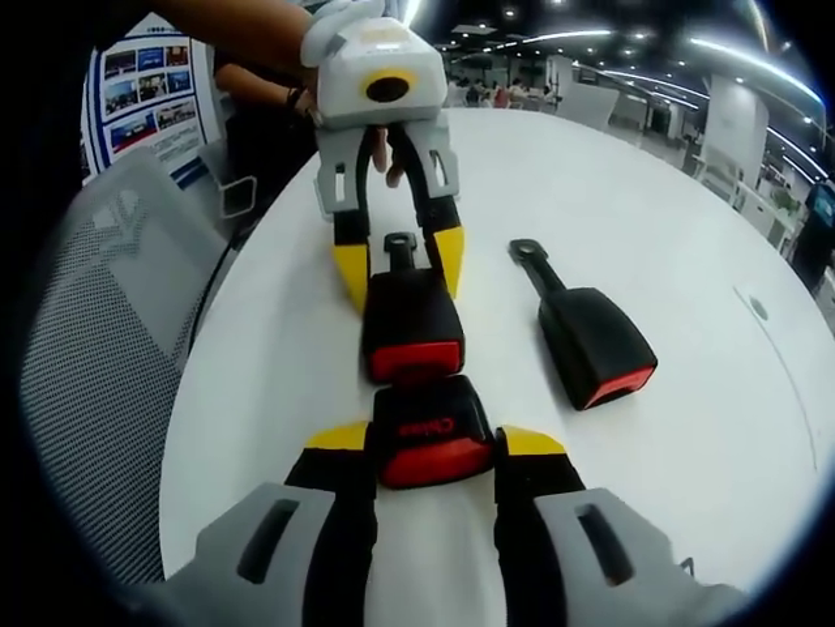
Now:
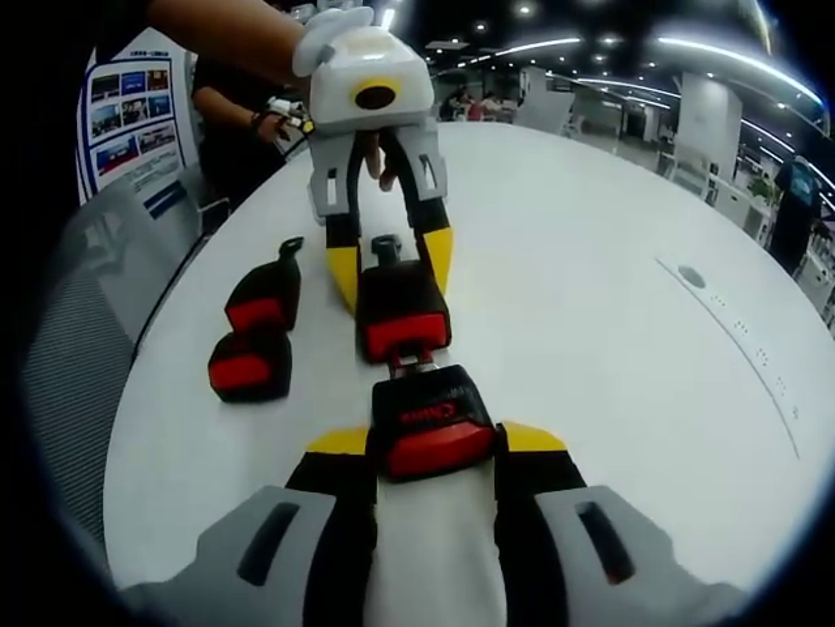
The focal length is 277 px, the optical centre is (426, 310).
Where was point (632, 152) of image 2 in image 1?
[657, 148]
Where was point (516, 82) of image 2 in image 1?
[541, 70]
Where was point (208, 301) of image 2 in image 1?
[293, 315]
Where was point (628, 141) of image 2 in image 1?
[652, 137]
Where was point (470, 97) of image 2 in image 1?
[495, 82]
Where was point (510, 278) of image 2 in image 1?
[656, 311]
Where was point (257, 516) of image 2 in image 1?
on the gripper
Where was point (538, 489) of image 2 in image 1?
on the gripper
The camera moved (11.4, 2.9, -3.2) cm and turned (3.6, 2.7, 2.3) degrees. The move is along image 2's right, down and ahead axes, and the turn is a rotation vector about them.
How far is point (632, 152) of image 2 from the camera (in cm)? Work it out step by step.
Match in image 1: (657, 148)
Lens distortion: too large to triangulate
Depth: about 336.0 cm
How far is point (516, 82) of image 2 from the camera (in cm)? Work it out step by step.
Match in image 1: (541, 70)
Lens distortion: too large to triangulate
Depth: about 410.1 cm
